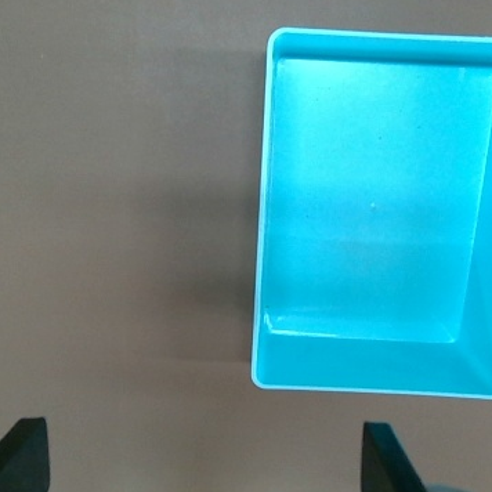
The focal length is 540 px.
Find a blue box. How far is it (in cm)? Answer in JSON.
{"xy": [409, 141], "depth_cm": 54.5}
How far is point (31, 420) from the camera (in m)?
0.145
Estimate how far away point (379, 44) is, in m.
0.467
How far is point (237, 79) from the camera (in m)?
0.532
